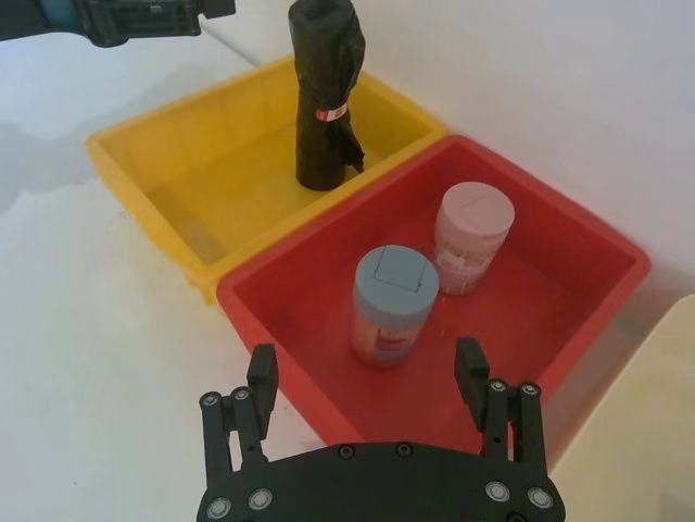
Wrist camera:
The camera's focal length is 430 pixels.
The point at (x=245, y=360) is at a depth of 302 mm.
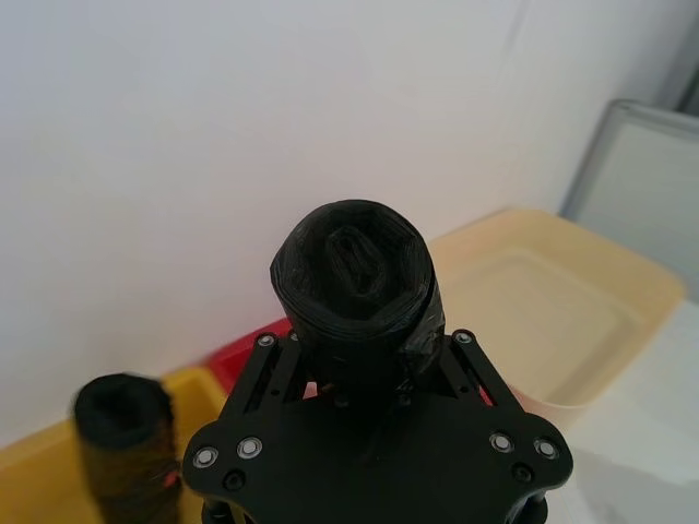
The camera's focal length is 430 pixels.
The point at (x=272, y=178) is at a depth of 322 mm.
